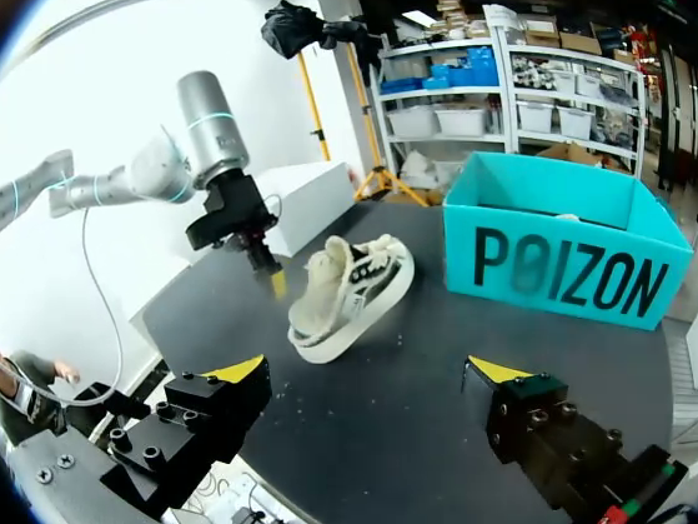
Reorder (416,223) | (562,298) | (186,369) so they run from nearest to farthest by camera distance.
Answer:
(562,298), (186,369), (416,223)

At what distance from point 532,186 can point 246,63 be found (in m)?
2.077

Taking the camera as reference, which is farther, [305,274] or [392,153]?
[392,153]

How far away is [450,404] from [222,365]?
1.212 ft

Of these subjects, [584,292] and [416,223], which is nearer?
[584,292]

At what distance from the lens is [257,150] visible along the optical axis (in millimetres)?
1804

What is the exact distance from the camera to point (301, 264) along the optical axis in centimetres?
59.9

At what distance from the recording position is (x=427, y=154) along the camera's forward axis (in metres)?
2.431

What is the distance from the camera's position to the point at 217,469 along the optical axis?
799 mm

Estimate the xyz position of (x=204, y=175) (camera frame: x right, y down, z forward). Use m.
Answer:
(-0.196, -0.116, 0.303)

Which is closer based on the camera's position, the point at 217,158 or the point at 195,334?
the point at 217,158

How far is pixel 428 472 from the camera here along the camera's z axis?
0.201 m

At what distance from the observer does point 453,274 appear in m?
0.386

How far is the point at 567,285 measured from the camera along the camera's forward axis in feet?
0.881

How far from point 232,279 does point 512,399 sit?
662mm

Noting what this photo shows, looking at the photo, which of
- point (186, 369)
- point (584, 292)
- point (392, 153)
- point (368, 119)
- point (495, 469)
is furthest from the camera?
point (392, 153)

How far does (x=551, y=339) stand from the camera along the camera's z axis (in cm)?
27.2

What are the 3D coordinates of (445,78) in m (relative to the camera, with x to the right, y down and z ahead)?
(0.753, -1.521, 1.675)

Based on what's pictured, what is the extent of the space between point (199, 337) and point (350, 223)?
472mm

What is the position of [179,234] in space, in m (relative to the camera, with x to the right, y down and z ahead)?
(-1.098, -0.183, 1.442)

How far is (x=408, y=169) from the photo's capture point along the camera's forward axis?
8.345ft

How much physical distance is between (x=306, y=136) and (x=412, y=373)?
2269 mm

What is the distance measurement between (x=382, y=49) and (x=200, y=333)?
9.151 ft
